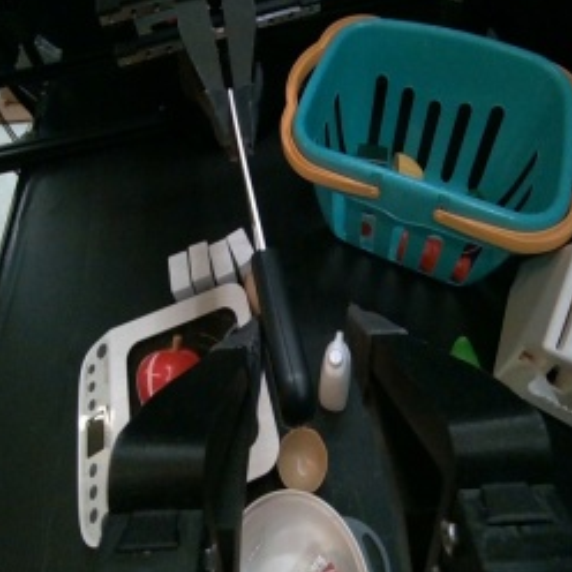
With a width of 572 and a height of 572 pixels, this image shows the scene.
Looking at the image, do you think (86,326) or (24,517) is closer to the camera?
(24,517)

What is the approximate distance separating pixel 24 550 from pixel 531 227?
43.3 centimetres

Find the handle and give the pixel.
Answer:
(282,340)

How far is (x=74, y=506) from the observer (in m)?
0.30

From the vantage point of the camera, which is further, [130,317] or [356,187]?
[130,317]

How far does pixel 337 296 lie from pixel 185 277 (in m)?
0.16

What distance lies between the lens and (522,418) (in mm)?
73

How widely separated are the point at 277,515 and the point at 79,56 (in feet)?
1.88

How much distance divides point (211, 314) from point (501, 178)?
31.9 centimetres

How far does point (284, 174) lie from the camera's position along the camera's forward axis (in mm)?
451

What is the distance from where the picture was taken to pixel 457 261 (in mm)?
330

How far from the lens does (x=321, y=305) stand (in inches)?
14.45

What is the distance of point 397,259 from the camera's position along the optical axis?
36.9 centimetres

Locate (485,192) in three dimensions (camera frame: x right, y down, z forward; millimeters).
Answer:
(219, -77, 393)

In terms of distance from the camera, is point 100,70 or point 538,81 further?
point 100,70

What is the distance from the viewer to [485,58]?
13.34 inches

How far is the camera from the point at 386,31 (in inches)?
14.18

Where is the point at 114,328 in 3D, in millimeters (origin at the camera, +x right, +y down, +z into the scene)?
(-171, 32, 361)
